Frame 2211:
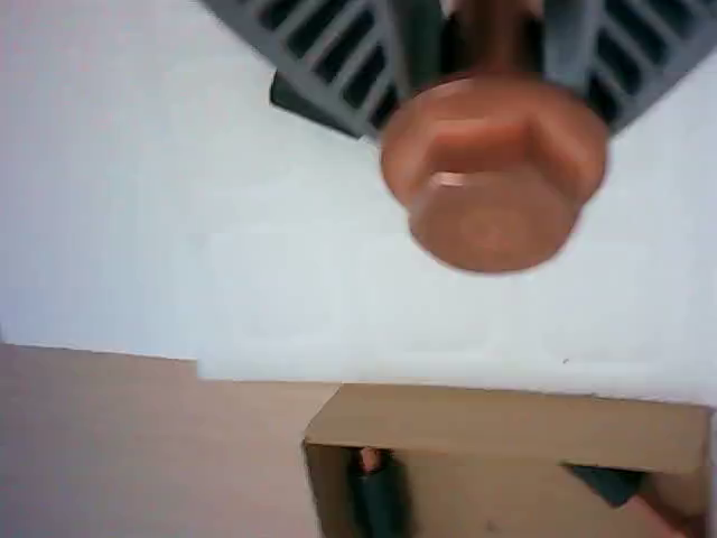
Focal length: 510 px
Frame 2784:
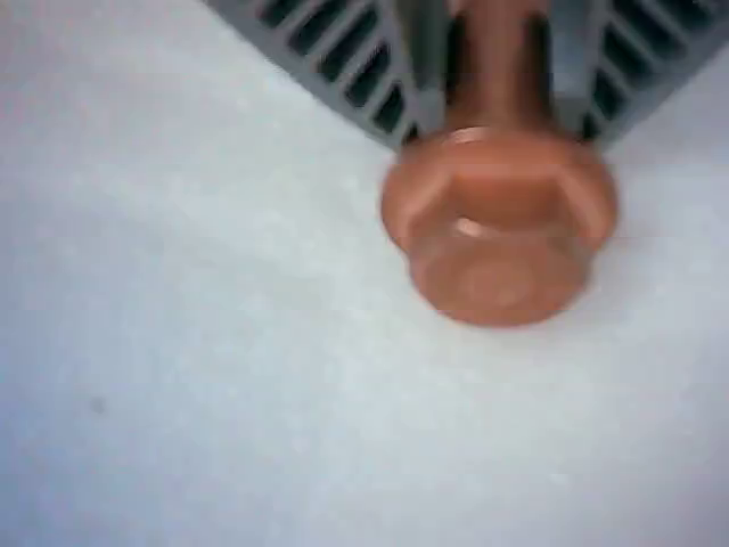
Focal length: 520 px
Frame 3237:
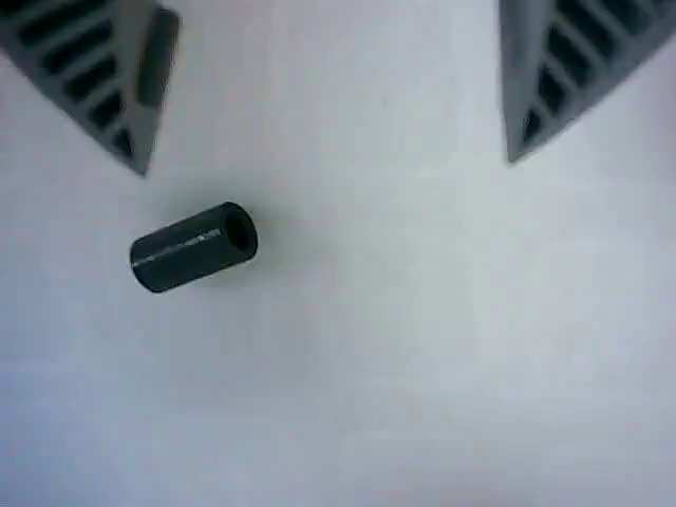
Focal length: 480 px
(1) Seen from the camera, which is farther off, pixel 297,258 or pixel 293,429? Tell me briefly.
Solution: Pixel 297,258, it's more distant.
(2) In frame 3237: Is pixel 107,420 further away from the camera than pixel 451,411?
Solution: No.
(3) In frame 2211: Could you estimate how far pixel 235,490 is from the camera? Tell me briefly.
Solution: Roughly 309mm from the viewpoint.
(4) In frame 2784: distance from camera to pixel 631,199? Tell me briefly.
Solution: About 116mm.
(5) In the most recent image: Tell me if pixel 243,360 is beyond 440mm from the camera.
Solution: No.
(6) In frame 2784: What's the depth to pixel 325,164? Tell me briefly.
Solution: Roughly 109mm.
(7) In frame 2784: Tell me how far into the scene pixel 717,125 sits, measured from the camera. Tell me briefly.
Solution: Its depth is about 108mm.
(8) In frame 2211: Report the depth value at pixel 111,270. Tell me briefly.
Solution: Somewhere near 318mm.
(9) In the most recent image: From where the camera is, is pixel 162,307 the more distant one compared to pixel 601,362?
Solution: No.
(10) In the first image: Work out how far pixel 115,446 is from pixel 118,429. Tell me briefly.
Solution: Close to 9mm.
